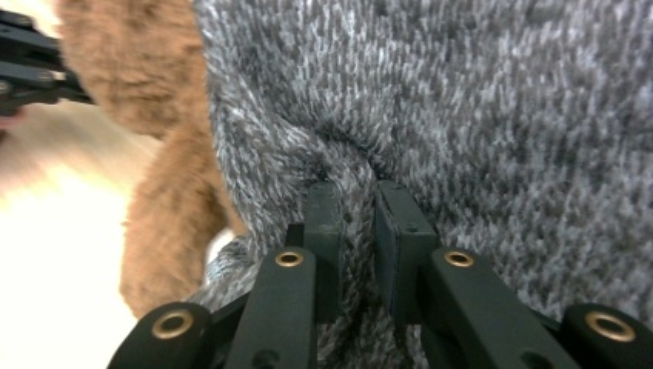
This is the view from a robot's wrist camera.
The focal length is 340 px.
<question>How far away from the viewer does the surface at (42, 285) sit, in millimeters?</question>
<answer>201mm</answer>
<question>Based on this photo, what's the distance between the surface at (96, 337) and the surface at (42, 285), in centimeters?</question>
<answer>5.2cm</answer>
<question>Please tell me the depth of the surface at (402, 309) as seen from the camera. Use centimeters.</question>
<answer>7.9cm</answer>
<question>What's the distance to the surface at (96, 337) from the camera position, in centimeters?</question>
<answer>18.6cm</answer>
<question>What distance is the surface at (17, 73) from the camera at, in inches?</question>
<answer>7.4in</answer>
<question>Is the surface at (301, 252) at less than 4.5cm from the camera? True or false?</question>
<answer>false</answer>
